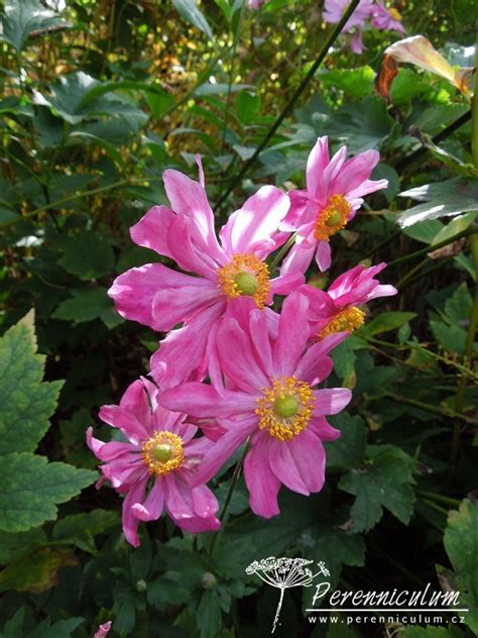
What's the yellow stamen ring at pixel 285,408's width? Answer in a sentence. Answer: A gripper closing on the yellow stamen ring at pixel 285,408 needs an opening of about 0.8 inches.
Edge to edge, how wide is the pink flower at pixel 268,404? Answer in a sentence. Answer: In reality, the pink flower at pixel 268,404 is 2.8 inches wide.
is the anemone flower cluster at pixel 235,343 thinner than 6 inches across
(yes/no) Answer: yes
please estimate depth for the pink petal at pixel 193,208
Answer in a sentence. Answer: Looking through the camera, the pink petal at pixel 193,208 is about 11.2 inches away.
Whats the length of the pink anemone blossom at pixel 205,270
Answer in a sentence. Answer: The physical length of the pink anemone blossom at pixel 205,270 comes to roughly 2.7 inches.
What is the Euclidean distance between the yellow stamen ring at pixel 285,408 and the pink anemone blossom at pixel 205,270? Answer in a sentence. Answer: The yellow stamen ring at pixel 285,408 and the pink anemone blossom at pixel 205,270 sit about 2.0 inches from each other.
Please estimate the real-world length of the pink petal at pixel 193,208, taking its longest visible dimension. Answer in a sentence. Answer: The longest measurement of the pink petal at pixel 193,208 is around 1.3 inches.
